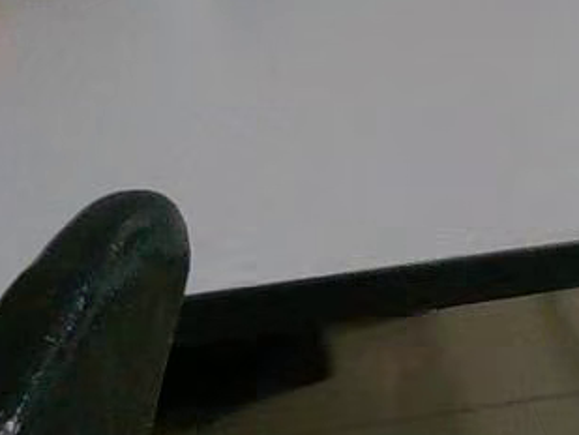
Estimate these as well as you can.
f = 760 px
- the spot at pixel <493, 197> distance to camera: 215 millimetres
- camera-to-spot at pixel <287, 216> distance: 220 millimetres
- viewer distance to the spot at pixel <263, 212>: 224 millimetres
- the spot at pixel <171, 329> depth value: 99 millimetres
- camera depth of the spot at pixel <113, 14>: 388 millimetres
- farther one between the spot at pixel <72, 10> and the spot at pixel <499, 147>: the spot at pixel <72, 10>
